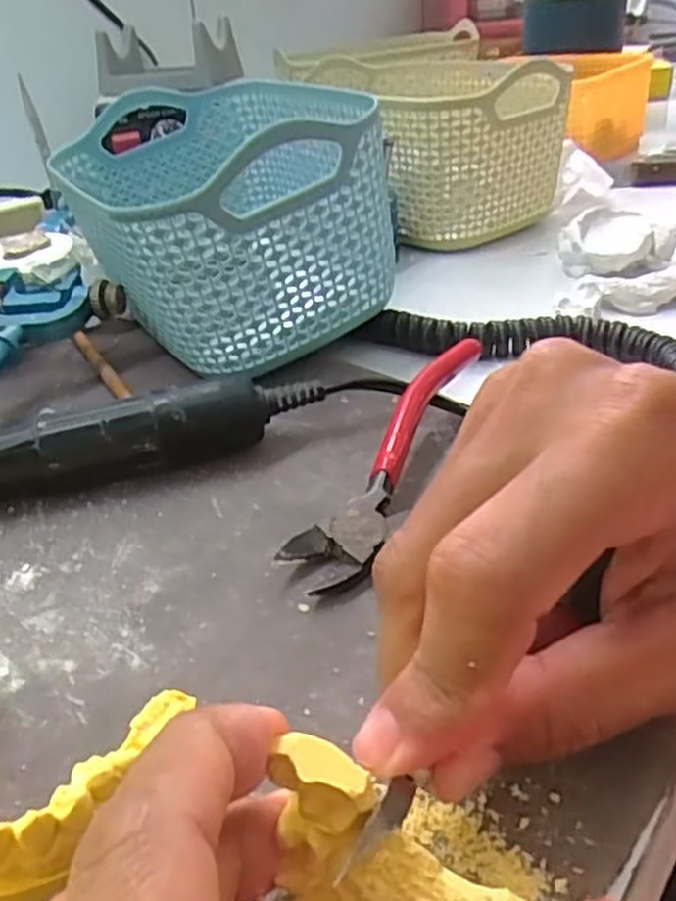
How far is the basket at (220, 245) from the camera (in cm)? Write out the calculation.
Endpoints: (47, 169), (388, 169)
Actual size: about 15.8 cm
Size in pixels = 388 - 47 = 341 px
Focal length: about 770 px
Depth = focal length * actual size / size in pixels = 770 * 15.8 / 341 = 35.7 cm
